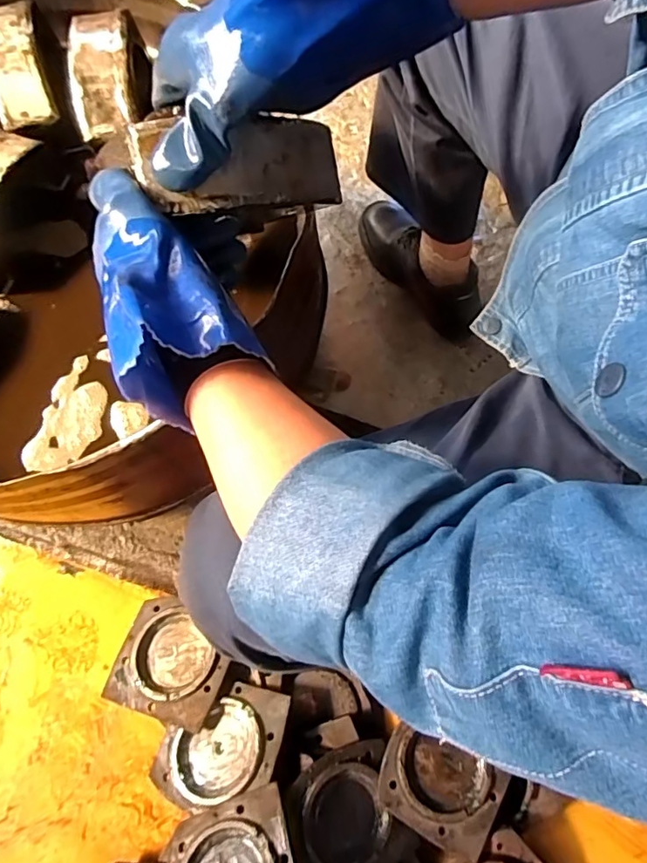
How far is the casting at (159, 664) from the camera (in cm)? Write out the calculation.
Endpoints: (177, 600), (125, 708)
Real size ≈ 17.6 cm
Apparent size = √((177 - 125)² + (708 - 600)²) = 120 px
Focal length ≈ 540 px
Distance from the camera = focal length × real size / apparent size = 540 × 17.6 / 120 = 79.2 cm
